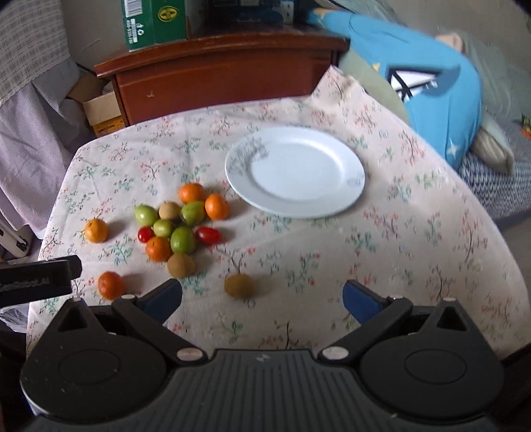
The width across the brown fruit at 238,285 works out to three centimetres.
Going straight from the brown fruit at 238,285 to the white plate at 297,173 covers twenty centimetres.
